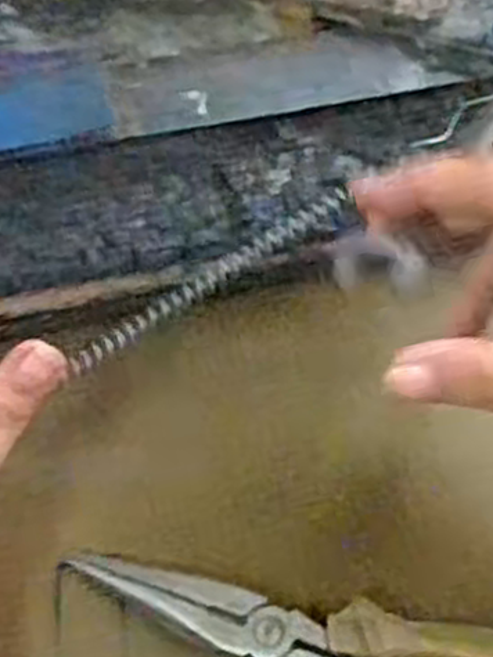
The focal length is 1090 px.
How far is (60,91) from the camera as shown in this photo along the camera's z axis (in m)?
0.381

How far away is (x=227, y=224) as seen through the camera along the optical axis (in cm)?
39.4

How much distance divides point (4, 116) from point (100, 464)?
4.86 inches

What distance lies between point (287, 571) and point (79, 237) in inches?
5.41

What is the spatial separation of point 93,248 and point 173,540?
106 mm

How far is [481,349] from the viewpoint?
0.269m

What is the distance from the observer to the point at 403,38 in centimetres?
37.5

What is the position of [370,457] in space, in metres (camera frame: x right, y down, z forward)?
(0.045, 0.047, 0.394)

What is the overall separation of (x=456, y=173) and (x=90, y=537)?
18.9 cm

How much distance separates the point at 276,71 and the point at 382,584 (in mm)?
185

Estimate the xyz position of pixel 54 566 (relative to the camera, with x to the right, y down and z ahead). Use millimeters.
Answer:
(-66, 83, 381)

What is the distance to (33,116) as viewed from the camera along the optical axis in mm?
382

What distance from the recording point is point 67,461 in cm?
39.3

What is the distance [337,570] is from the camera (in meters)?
0.382

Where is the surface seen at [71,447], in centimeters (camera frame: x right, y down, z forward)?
(-6.2, 4.3, 39.4)

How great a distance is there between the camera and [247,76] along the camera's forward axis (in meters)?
0.390

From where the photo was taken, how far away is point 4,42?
418mm
